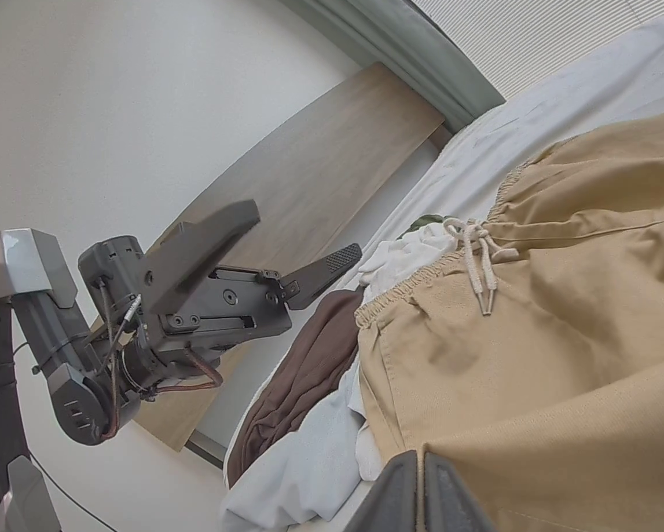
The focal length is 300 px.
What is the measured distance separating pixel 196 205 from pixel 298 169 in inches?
13.15

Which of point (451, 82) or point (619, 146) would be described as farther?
point (451, 82)

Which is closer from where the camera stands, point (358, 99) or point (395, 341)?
point (395, 341)

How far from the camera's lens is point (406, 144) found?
1111 millimetres

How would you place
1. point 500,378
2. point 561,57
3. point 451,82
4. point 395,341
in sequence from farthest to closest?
point 451,82
point 561,57
point 395,341
point 500,378

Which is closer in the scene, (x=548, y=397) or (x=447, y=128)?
(x=548, y=397)

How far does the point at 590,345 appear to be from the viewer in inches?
4.82

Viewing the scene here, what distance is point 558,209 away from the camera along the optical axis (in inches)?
7.64

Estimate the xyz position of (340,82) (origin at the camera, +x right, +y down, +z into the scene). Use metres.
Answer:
(-0.001, -0.758, 1.166)

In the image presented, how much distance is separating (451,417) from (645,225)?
183mm

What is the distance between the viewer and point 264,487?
27.7 cm

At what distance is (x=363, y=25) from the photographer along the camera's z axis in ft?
3.370

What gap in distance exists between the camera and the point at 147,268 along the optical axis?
5.77 inches

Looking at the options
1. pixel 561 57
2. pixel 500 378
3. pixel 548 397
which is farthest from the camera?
pixel 561 57

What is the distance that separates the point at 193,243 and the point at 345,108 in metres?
1.125

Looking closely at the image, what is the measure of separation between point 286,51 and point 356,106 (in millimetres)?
399

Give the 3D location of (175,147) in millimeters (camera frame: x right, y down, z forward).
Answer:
(-523, -383, 943)

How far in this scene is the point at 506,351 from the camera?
0.185 m

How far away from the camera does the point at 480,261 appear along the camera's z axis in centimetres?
26.4

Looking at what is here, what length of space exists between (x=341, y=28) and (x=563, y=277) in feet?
4.552

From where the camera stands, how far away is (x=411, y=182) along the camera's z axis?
44.08 inches

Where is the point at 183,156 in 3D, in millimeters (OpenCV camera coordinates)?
(-491, -350, 945)

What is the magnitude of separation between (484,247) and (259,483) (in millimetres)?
347
